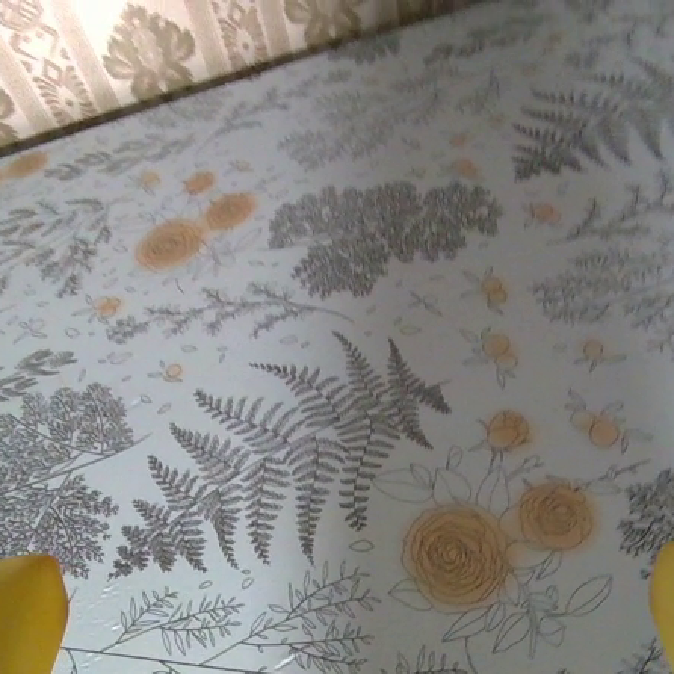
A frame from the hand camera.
Input: What forward advance puts the fingertips level with the printed orange rose at (455, 544)? Measure in cm.
Output: The printed orange rose at (455, 544) is 10.4 cm ahead.
Input: left or right for the printed orange rose at (455, 544)
Output: Easy: right.
